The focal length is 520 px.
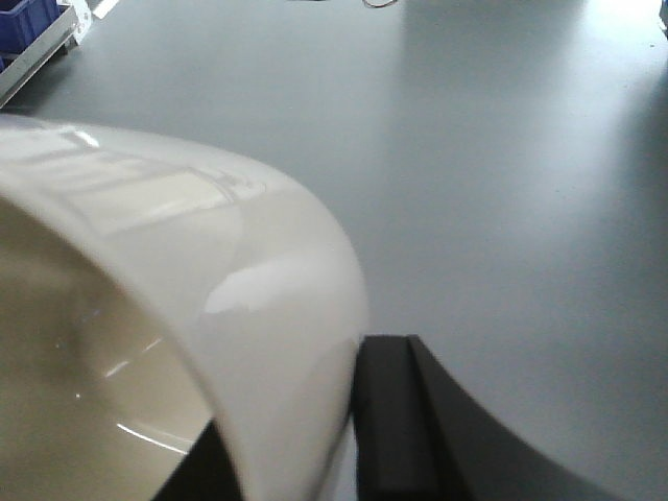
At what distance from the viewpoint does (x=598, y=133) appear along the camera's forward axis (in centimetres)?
167.3

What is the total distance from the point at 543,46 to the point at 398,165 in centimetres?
186.1

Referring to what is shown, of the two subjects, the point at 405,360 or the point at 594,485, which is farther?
the point at 405,360

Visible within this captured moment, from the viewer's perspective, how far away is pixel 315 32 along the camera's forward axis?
3.349m

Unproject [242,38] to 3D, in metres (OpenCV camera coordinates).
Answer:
(-0.654, -1.388, 3.747)

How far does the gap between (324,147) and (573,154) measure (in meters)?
0.810

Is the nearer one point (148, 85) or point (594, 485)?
point (594, 485)

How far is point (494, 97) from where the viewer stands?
2.923m

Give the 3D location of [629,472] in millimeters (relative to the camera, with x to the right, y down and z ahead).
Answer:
(544, 446, 949)

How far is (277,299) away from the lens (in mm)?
88

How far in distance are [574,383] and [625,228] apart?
2.252 feet

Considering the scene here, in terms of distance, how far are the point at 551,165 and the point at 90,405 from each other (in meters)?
1.492

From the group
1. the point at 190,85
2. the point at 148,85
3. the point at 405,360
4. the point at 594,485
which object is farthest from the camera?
the point at 148,85

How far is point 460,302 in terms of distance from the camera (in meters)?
1.051

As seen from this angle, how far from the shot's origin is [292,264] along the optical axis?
0.322ft

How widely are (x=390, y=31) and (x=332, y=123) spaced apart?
216.4 cm

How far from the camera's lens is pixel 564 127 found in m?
1.773

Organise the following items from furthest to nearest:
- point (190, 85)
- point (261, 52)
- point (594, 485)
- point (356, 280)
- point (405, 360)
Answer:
point (261, 52)
point (190, 85)
point (356, 280)
point (405, 360)
point (594, 485)

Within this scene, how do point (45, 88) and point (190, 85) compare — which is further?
point (45, 88)

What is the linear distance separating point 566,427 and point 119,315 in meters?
1.025

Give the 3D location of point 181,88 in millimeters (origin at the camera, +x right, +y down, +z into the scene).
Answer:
(-604, -564, 2060)

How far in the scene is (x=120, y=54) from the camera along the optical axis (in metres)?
3.774

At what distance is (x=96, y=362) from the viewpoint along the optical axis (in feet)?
0.502
